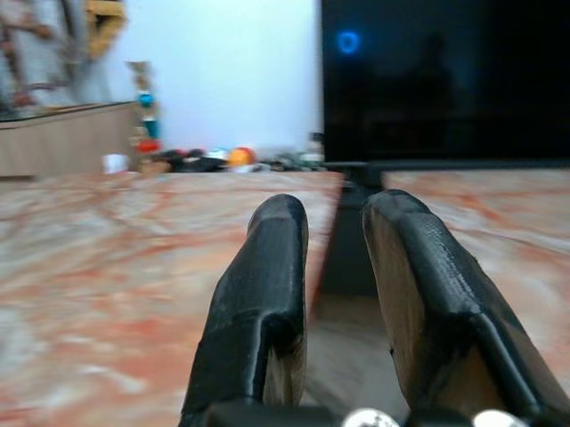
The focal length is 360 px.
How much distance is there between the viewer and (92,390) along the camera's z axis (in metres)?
0.269

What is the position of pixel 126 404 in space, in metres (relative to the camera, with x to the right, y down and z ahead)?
(-0.115, 0.142, 0.256)

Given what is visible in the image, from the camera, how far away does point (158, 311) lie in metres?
0.358

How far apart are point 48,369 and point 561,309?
44.9 centimetres

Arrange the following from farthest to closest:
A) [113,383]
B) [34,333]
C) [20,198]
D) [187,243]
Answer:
1. [20,198]
2. [187,243]
3. [34,333]
4. [113,383]

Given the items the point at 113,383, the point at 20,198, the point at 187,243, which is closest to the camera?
the point at 113,383

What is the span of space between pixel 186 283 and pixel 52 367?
14.6cm

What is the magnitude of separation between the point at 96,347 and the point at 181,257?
0.166m

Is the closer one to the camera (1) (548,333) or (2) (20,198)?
(1) (548,333)

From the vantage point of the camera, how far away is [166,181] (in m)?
0.892

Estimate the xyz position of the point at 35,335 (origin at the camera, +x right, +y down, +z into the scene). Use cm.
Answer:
(-23.8, 12.1, 33.6)

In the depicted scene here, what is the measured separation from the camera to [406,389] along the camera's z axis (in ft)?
0.254

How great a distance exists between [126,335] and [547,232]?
20.31 inches

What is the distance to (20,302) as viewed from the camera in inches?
15.40

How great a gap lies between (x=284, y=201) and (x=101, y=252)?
483 mm

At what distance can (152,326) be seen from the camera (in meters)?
0.336

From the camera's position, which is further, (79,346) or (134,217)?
(134,217)

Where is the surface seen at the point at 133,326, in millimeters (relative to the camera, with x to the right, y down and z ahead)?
(-146, 112, 340)

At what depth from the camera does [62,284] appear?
0.422 metres

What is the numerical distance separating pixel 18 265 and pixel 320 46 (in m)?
0.952

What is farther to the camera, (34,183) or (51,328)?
(34,183)

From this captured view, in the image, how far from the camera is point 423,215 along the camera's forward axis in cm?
7.7

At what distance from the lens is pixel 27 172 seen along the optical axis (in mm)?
996
